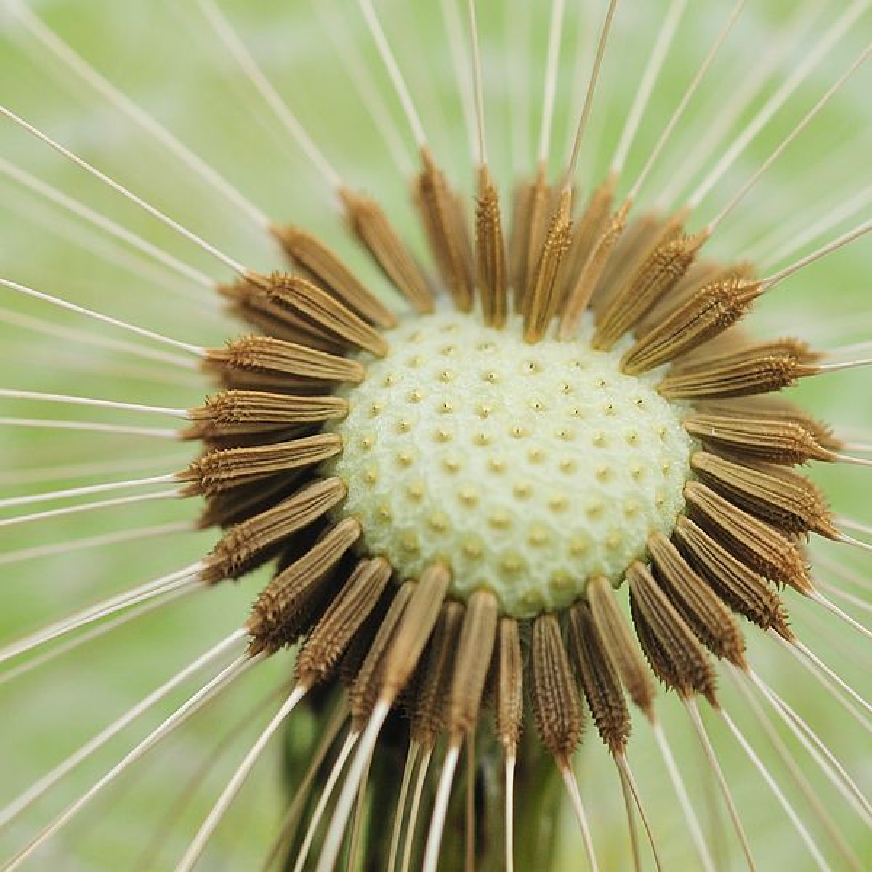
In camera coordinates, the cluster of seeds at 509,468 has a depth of 44 mm.
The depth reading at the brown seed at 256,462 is 45 mm.
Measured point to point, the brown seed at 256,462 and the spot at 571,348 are 7 mm apart.
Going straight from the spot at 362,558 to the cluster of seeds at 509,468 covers 4 mm.
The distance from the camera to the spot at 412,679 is 44 mm.
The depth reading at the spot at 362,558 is 45 mm.
